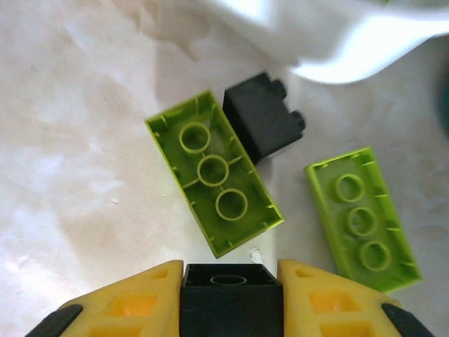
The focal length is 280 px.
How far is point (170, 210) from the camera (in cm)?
13.1
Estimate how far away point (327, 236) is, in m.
0.126
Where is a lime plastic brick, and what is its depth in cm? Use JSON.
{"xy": [214, 172], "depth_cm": 11.9}
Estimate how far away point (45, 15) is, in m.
0.143
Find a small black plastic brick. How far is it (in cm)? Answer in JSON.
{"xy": [231, 302], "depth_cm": 6.8}
